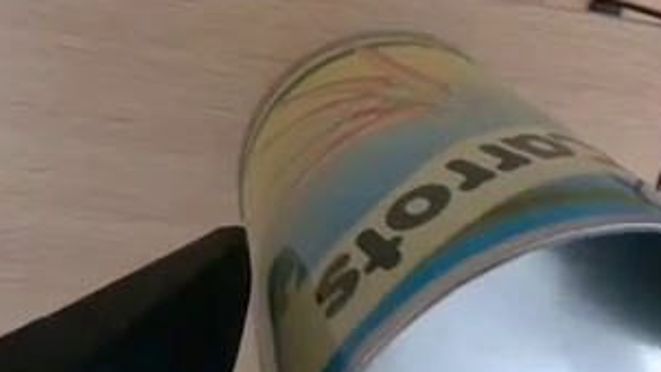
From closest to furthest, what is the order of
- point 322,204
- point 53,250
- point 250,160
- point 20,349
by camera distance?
1. point 20,349
2. point 322,204
3. point 250,160
4. point 53,250

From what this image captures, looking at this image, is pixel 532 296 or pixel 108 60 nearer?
pixel 532 296

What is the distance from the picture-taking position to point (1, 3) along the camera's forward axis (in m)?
0.153

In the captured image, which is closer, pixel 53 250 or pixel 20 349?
pixel 20 349

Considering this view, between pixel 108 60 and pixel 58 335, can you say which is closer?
pixel 58 335

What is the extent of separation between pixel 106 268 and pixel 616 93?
13.3 centimetres

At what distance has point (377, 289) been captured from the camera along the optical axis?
83mm

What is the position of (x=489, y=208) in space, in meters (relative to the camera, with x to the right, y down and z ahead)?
(0.019, 0.003, 0.084)

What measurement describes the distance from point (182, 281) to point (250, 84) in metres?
0.082

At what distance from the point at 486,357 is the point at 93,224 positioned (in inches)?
4.31

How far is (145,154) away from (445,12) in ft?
0.248

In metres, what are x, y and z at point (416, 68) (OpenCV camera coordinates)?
(0.018, -0.024, 0.142)

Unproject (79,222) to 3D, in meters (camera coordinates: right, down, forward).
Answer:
(-0.056, 0.008, 0.173)

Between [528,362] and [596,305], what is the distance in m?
0.012

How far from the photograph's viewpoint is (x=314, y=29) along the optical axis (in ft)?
0.527

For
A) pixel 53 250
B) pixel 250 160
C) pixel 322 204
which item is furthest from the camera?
pixel 53 250

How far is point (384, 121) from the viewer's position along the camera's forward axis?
117 mm

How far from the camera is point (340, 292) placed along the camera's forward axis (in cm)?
8.7

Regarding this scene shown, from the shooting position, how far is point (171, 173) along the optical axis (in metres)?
0.170

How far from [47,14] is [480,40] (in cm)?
9.4

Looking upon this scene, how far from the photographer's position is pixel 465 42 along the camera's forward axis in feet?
0.544

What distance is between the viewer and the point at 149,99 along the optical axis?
163mm

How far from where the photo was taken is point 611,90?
0.573ft
